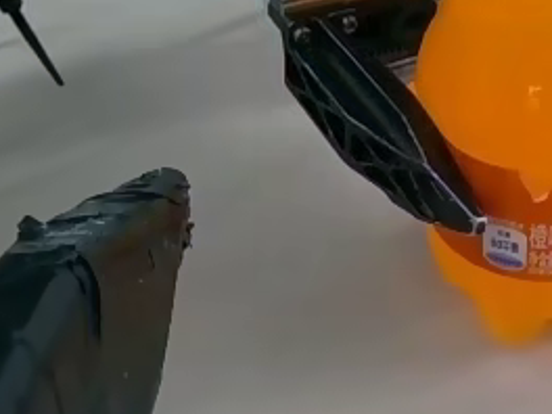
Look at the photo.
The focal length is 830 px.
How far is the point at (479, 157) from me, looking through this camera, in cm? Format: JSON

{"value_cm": 17.3}

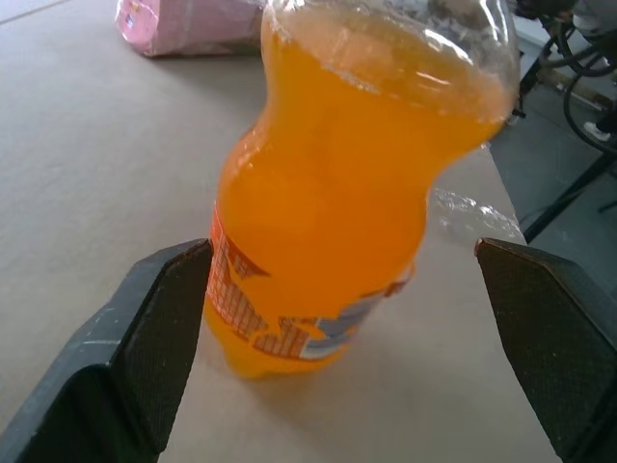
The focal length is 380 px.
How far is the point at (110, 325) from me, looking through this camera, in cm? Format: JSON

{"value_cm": 6.0}

